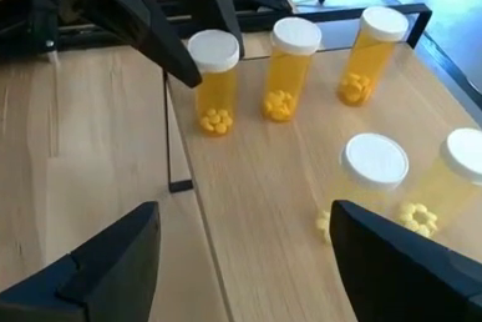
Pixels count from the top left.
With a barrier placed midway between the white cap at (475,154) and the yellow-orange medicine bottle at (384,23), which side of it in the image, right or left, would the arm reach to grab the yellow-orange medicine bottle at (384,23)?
left
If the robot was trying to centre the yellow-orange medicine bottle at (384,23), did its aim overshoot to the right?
no
